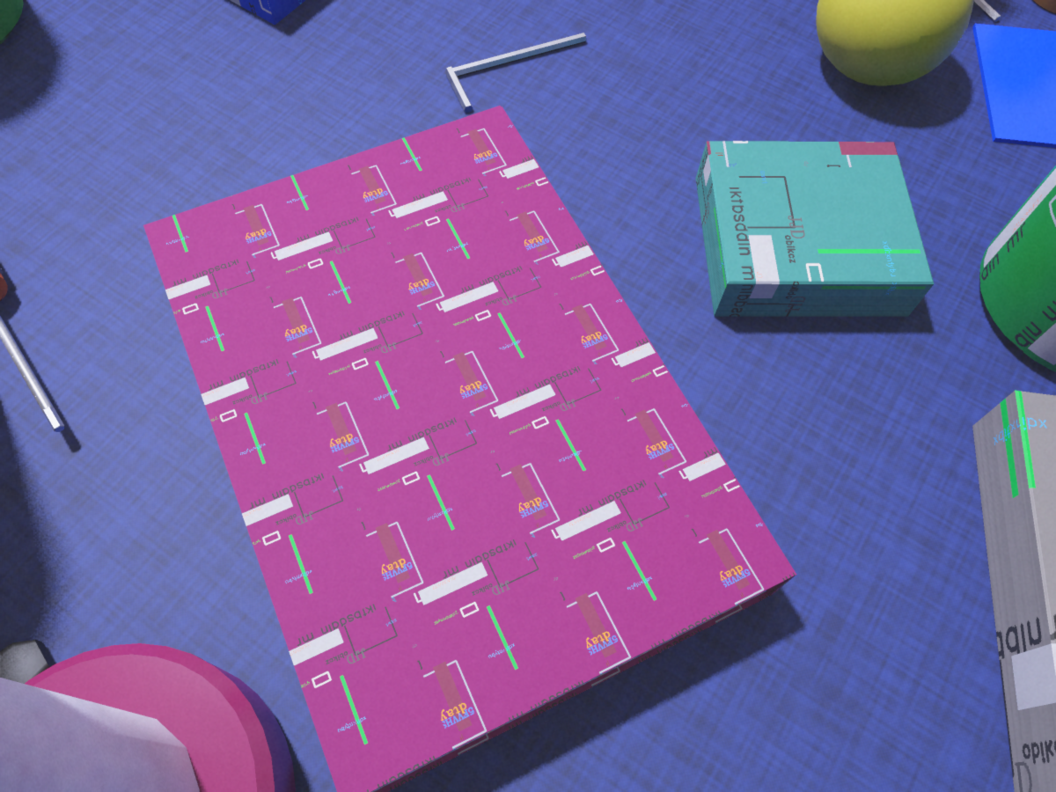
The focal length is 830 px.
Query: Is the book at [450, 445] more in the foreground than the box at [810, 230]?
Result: Yep
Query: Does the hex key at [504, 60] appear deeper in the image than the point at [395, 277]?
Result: Yep
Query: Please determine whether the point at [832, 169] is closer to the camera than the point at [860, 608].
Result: Nope
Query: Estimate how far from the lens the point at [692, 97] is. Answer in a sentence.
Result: Judging by eye, the point at [692, 97] is 41.6 cm from the camera.
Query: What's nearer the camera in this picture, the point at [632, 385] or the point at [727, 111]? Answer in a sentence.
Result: Depth-wise, of the point at [632, 385] and the point at [727, 111], the nearer is the point at [632, 385].
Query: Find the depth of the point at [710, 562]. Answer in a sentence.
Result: The estimated depth of the point at [710, 562] from the camera is 27.8 cm.
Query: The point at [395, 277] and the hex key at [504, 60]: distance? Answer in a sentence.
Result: The hex key at [504, 60] lies at a distance from the point at [395, 277] of about 16.0 cm.
